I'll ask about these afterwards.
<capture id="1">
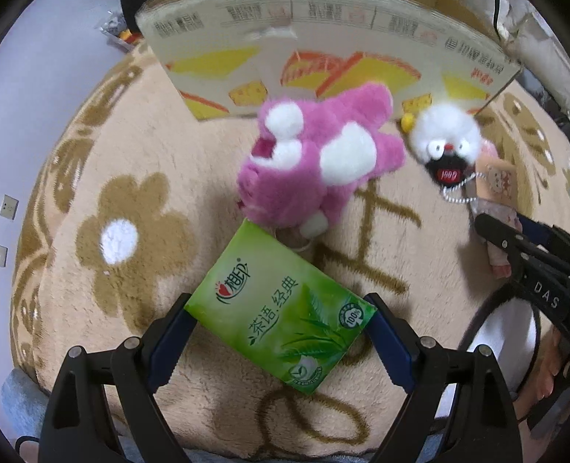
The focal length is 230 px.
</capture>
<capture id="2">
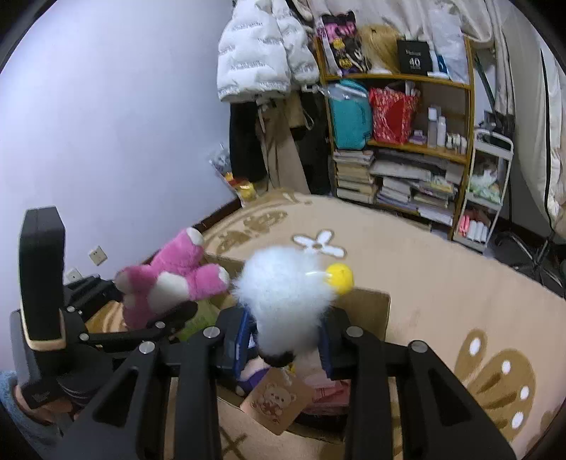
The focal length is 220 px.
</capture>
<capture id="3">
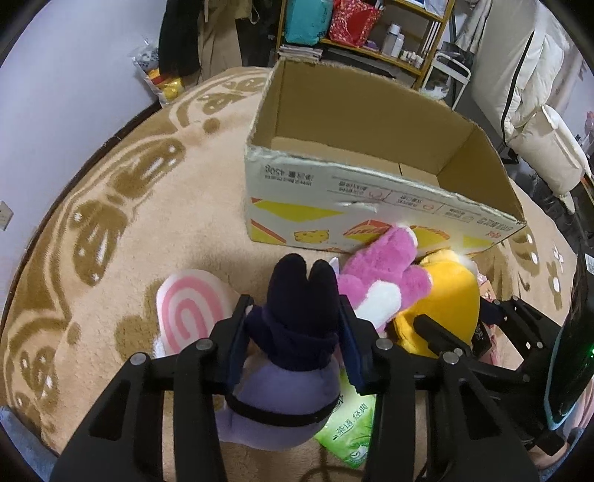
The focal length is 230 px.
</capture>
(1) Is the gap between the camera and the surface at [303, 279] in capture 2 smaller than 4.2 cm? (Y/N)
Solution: N
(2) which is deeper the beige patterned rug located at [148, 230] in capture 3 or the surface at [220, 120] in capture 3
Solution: the surface at [220, 120] in capture 3
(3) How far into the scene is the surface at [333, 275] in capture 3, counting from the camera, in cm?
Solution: 10.2 cm
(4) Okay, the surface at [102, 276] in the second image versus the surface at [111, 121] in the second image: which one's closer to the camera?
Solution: the surface at [111, 121] in the second image
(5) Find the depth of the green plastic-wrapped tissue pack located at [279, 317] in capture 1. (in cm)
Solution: 8.9 cm
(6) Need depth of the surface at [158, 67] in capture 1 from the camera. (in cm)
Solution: 18.6 cm
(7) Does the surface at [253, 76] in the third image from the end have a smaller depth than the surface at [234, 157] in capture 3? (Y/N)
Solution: Y
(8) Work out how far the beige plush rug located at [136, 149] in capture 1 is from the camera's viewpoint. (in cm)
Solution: 16.0 cm
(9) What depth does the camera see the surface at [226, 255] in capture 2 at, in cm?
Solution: 44.0 cm
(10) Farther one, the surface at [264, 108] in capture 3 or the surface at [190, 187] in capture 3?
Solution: the surface at [190, 187] in capture 3
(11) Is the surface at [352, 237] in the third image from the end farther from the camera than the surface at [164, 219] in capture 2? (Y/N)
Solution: N
